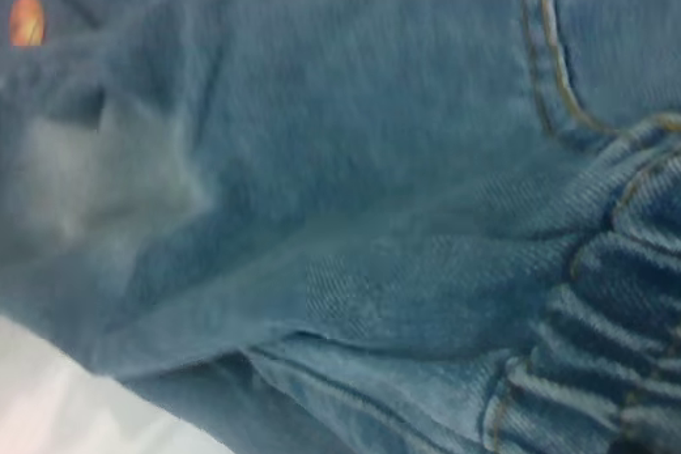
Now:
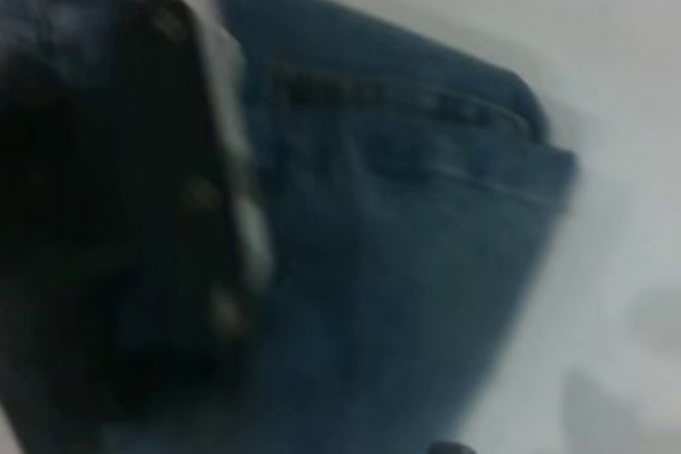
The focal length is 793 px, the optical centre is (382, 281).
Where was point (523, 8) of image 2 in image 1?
out of view
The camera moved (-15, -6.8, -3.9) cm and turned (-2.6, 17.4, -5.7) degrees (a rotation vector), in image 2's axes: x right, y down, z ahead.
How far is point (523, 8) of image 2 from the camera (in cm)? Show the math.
In image 1: out of view, so can't triangulate
Depth ≈ 35.6 cm
